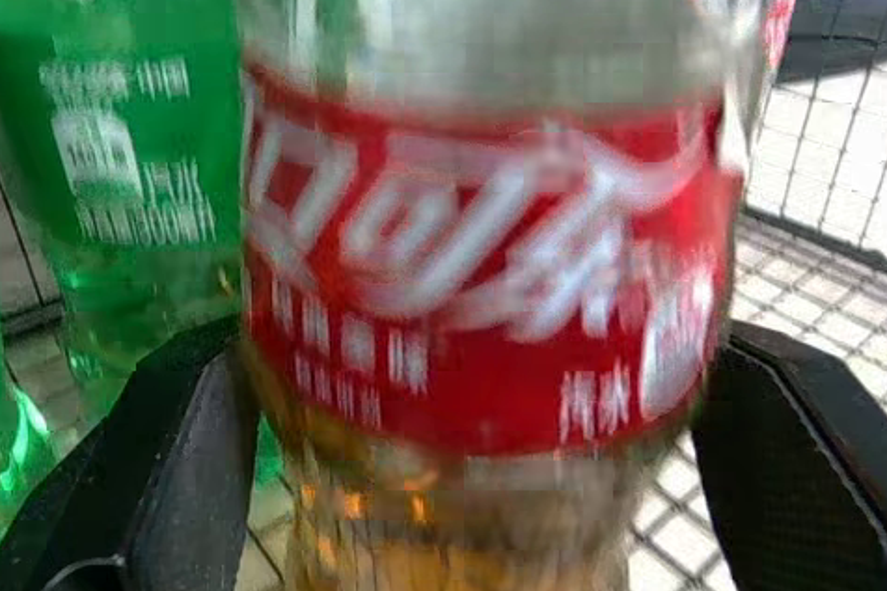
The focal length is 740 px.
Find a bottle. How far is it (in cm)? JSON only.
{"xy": [535, 267], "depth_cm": 6.1}
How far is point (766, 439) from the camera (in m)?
0.075
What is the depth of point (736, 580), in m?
0.081
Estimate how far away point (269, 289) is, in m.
0.072
